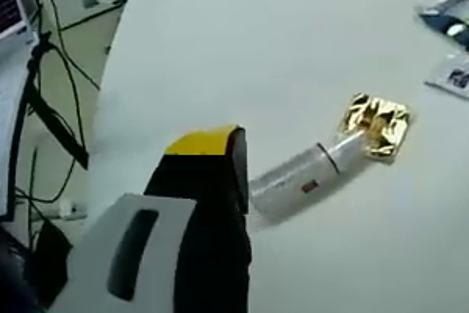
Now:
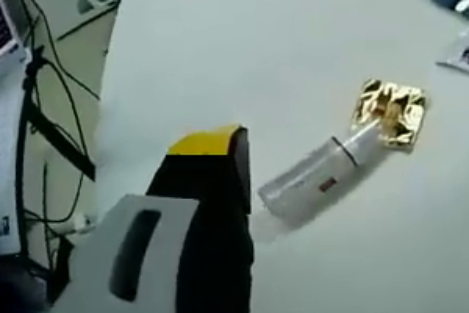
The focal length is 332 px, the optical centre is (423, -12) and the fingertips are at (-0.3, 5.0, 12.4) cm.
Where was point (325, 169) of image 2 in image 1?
[308, 173]
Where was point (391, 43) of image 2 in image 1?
[383, 61]
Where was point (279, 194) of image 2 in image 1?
[262, 192]
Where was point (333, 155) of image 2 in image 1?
[317, 161]
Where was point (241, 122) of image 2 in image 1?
[238, 123]
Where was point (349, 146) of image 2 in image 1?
[333, 153]
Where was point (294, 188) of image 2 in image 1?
[277, 187]
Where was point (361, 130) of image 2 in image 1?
[346, 139]
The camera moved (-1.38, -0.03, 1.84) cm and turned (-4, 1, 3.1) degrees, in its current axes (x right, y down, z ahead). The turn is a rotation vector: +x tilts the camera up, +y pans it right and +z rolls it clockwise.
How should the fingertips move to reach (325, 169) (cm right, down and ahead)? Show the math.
In image 1: (308, 173)
Lens distortion: too large to triangulate
Depth by eye ≈ 22.2 cm
Right of the camera ≈ -7.6 cm
Down from the camera ≈ 14.1 cm
From the fingertips = (right, down, depth) − fingertips = (-7.6, 14.1, 22.2) − (-0.3, 5.0, 12.4) = (-7.3, 9.1, 9.8) cm
Is that point where the fingertips would close? no
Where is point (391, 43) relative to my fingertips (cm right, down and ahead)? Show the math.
In image 1: (383, 61)
Lens distortion: small
With the camera's turn undone = (383, 61) rotated by (4, -1, -3.1) degrees = (381, 39)
Shift in x = 381 − 391 = -10 px
Pixels from centre = 381 − 423 = -42 px
Depth = (focal length × move right − pixels from centre × move ahead) / shift = (332 × (-1.38) − (-42) × 1.84) / (-10) = (-458.16 − (-77.28)) / (-10) = -380.88 / (-10) = 38.1 cm
Right of the camera = (x − centre x) × depth / focal length = (391 − 423) × 38.1 / 332 = -3.7 cm
Down from the camera = (y − centre y) × depth / focal length = (43 − (-12)) × 38.1 / 332 = 6.3 cm
From the fingertips = (right, down, depth) − fingertips = (-3.7, 6.3, 38.1) − (-0.3, 5.0, 12.4) = (-3.4, 1.3, 25.7) cm
Is that point where the fingertips would close? no
